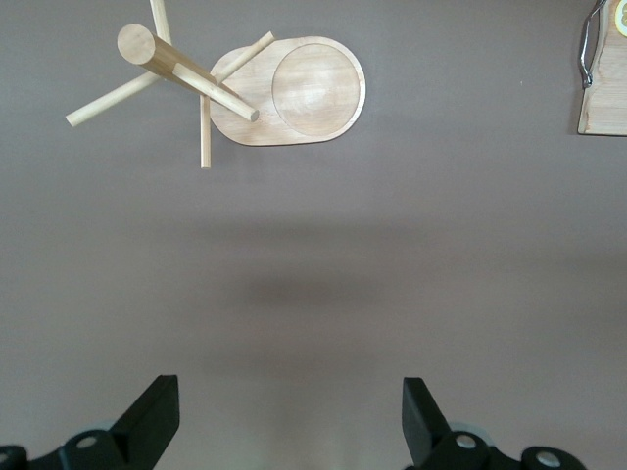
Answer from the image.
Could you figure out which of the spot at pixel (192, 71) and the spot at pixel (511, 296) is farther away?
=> the spot at pixel (511, 296)
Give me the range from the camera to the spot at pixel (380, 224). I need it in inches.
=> around 22.1 in
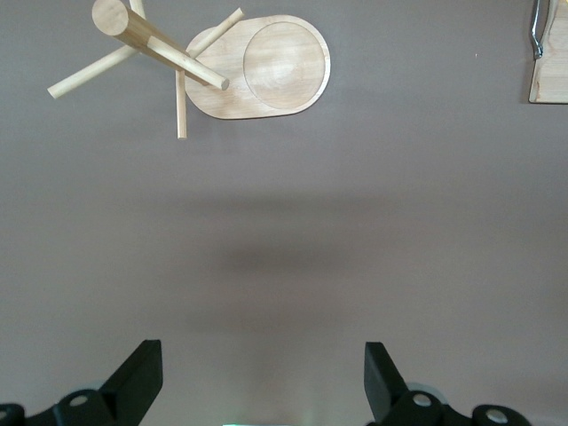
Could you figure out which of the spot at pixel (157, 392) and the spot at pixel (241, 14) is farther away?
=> the spot at pixel (241, 14)
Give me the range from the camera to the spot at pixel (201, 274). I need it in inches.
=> around 23.0 in
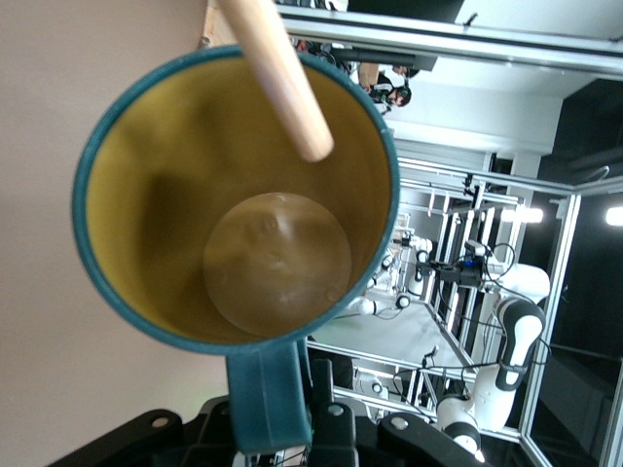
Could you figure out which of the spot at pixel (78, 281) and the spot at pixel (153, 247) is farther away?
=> the spot at pixel (78, 281)
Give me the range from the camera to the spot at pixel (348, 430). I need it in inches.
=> around 4.2 in
